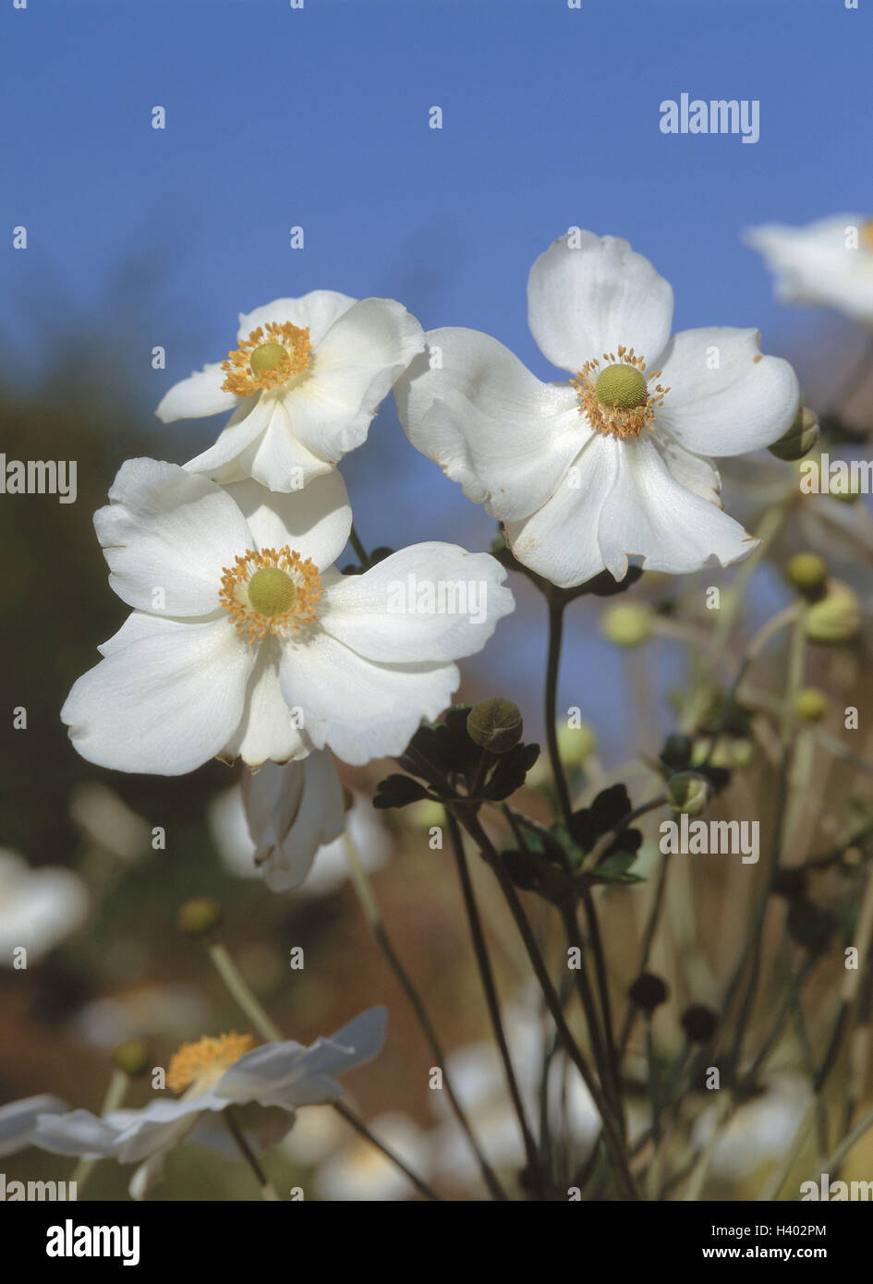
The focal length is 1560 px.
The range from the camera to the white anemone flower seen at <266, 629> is 27 centimeters.
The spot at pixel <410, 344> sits 26 centimeters from the camera.
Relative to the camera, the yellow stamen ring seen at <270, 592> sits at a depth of 27 centimeters.
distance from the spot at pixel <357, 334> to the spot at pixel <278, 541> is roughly 4 centimeters
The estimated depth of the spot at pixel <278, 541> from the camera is 28 centimeters.
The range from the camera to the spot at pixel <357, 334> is 28 centimeters.
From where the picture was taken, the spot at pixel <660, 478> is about 28 centimeters away.
